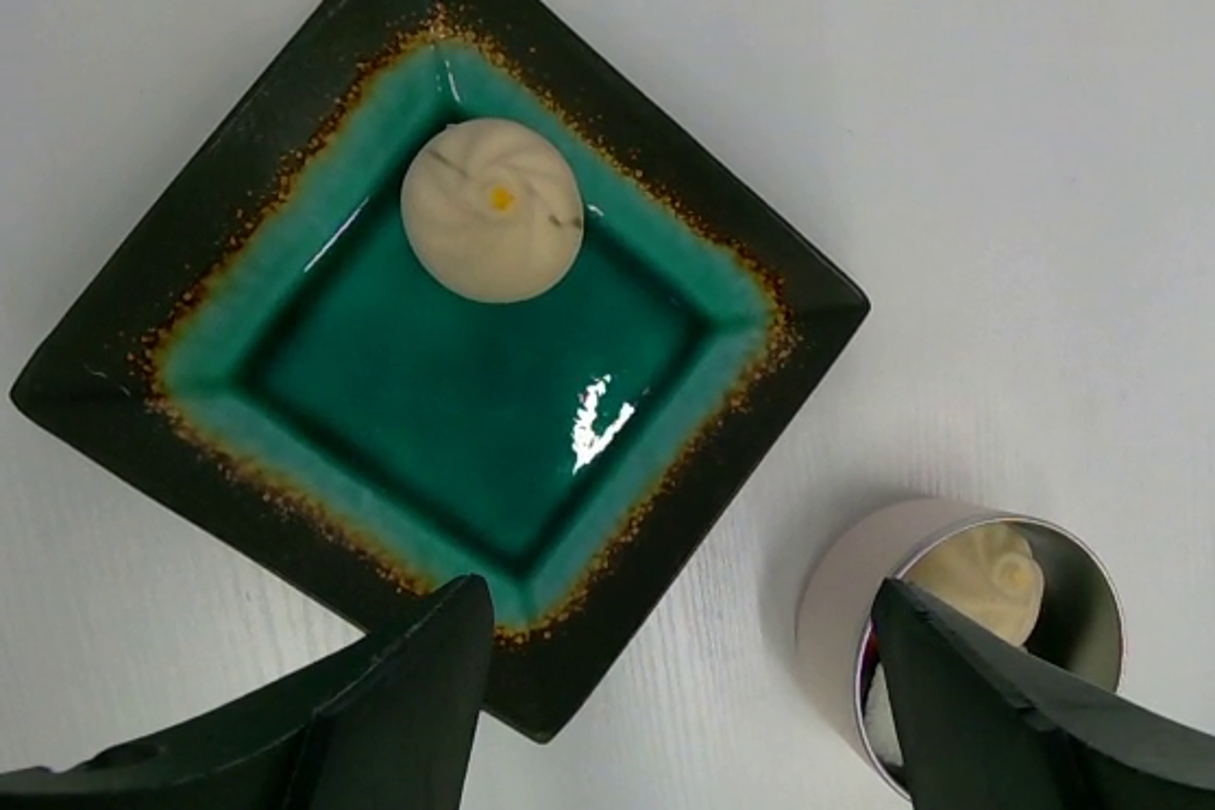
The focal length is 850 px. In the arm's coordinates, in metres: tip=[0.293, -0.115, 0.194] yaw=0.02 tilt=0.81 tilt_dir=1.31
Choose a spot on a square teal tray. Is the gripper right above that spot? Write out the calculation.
Square teal tray: pixel (384, 436)
Spot straight below the gripper: (565, 496)
Gap right in the image ≈ -0.063 m
Gap up in the image ≈ 0.022 m
Image right, in the arm's axes = (cos(yaw), sin(yaw)) = (cos(0.02), sin(0.02)) = (1.000, 0.020)
Image up, in the arm's axes = (-sin(yaw), cos(yaw)) = (-0.020, 1.000)
Move = gap right × image right + gap up × image up = -0.063 × (1.000, 0.020) + 0.022 × (-0.020, 1.000) = (-0.063, 0.021) m
Goal = tip + move = (0.293, -0.115) + (-0.063, 0.021) = (0.230, -0.094) m
Length of the move = √((-0.063)² + 0.021²) = 0.066 m
Lined up (within 0.02 m)? 0.066 ≥ 0.02, so no
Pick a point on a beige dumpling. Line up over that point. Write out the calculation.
Beige dumpling: pixel (491, 197)
Spot straight below the gripper: (565, 496)
Gap right in the image ≈ -0.027 m
Gap up in the image ≈ 0.099 m
Image right, in the arm's axes = (cos(yaw), sin(yaw)) = (cos(0.02), sin(0.02)) = (1.000, 0.020)
Image up, in the arm's axes = (-sin(yaw), cos(yaw)) = (-0.020, 1.000)
Move = gap right × image right + gap up × image up = -0.027 × (1.000, 0.020) + 0.099 × (-0.020, 1.000) = (-0.029, 0.098) m
Goal = tip + move = (0.293, -0.115) + (-0.029, 0.098) = (0.264, -0.017) m
Length of the move = √((-0.029)² + 0.098²) = 0.102 m
Already lined up (within 0.02 m)? 0.102 ≥ 0.02, so no
